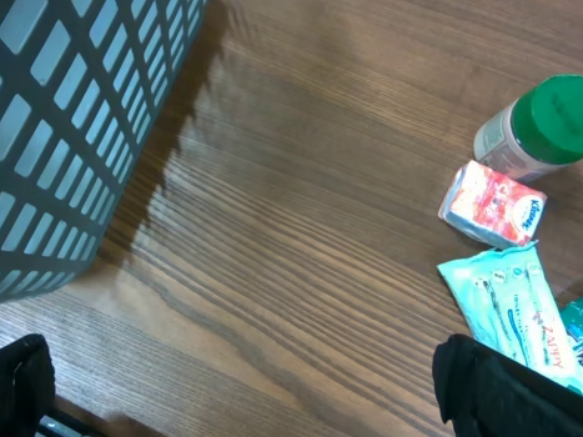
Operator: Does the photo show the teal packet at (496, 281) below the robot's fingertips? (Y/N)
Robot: N
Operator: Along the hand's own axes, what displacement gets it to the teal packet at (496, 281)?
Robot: Right 20.2 centimeters, then down 12.3 centimeters, then forward 20.0 centimeters
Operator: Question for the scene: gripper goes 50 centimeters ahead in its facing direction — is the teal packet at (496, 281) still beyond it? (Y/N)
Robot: N
